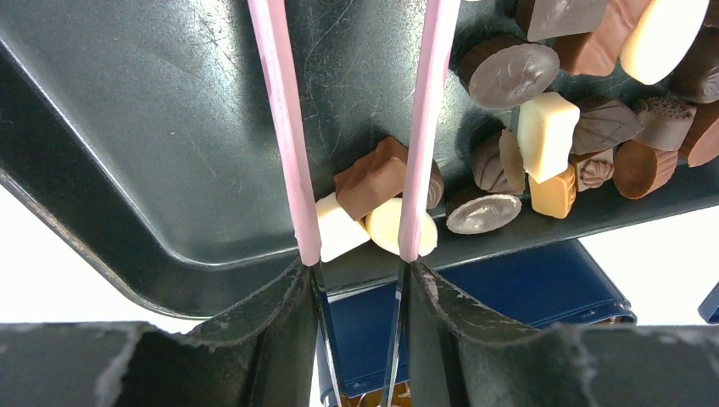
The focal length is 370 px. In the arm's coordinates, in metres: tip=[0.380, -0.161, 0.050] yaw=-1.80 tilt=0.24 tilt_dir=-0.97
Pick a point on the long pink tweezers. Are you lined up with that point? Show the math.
Long pink tweezers: at (418, 171)
Where the gripper would land: (354, 222)
Offset right in the picture ≈ 0.013 m
Offset up in the picture ≈ 0.053 m
Picture right, in the arm's axes = (cos(yaw), sin(yaw)) = (cos(-1.80), sin(-1.80)) = (-0.227, -0.974)
Picture up, in the arm's axes = (-sin(yaw), cos(yaw)) = (0.974, -0.227)
Move = offset right × picture right + offset up × picture up = 0.013 × (-0.227, -0.974) + 0.053 × (0.974, -0.227) = (0.049, -0.025) m
New position = tip + move = (0.380, -0.161) + (0.049, -0.025) = (0.429, -0.186) m
Length of the move = √(0.049² + (-0.025)²) = 0.055 m
Lined up (within 0.02 m)? 0.055 ≥ 0.02, so no
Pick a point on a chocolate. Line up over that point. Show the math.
Chocolate: at (508, 72)
Where the gripper would land: (354, 222)
Offset right in the picture ≈ 0.057 m
Offset up in the picture ≈ 0.063 m
Picture right, in the arm's axes = (cos(yaw), sin(yaw)) = (cos(-1.80), sin(-1.80)) = (-0.227, -0.974)
Picture up, in the arm's axes = (-sin(yaw), cos(yaw)) = (0.974, -0.227)
Move = offset right × picture right + offset up × picture up = 0.057 × (-0.227, -0.974) + 0.063 × (0.974, -0.227) = (0.048, -0.070) m
New position = tip + move = (0.380, -0.161) + (0.048, -0.070) = (0.428, -0.231) m
Length of the move = √(0.048² + (-0.070)²) = 0.085 m
Lined up already (within 0.02 m)? 0.085 ≥ 0.02, so no
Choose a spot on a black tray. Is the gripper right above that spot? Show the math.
Black tray: at (141, 158)
Where the gripper would land: (354, 222)
Offset right in the picture ≈ -0.083 m
Offset up in the picture ≈ 0.030 m
Picture right, in the arm's axes = (cos(yaw), sin(yaw)) = (cos(-1.80), sin(-1.80)) = (-0.227, -0.974)
Picture up, in the arm's axes = (-sin(yaw), cos(yaw)) = (0.974, -0.227)
Move = offset right × picture right + offset up × picture up = -0.083 × (-0.227, -0.974) + 0.030 × (0.974, -0.227) = (0.048, 0.074) m
New position = tip + move = (0.380, -0.161) + (0.048, 0.074) = (0.428, -0.087) m
Length of the move = √(0.048² + 0.074²) = 0.088 m
Lined up (within 0.02 m)? 0.088 ≥ 0.02, so no
